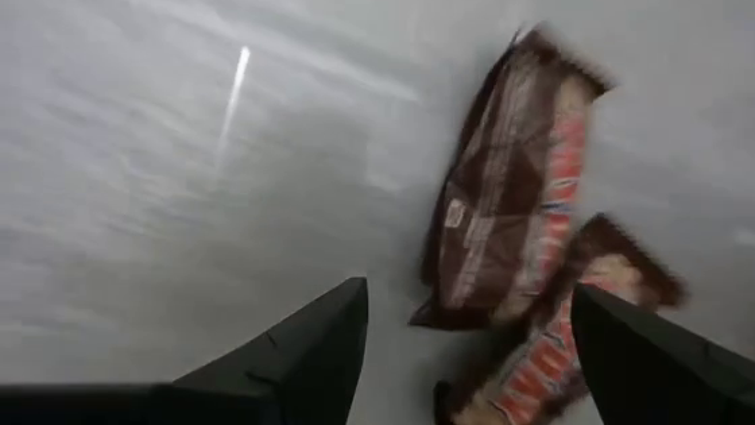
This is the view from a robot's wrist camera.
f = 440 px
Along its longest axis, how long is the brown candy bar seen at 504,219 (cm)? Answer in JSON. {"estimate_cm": 9}
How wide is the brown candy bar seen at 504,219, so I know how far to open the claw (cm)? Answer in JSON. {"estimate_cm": 4}
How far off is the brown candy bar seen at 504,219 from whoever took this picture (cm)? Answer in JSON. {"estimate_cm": 13}
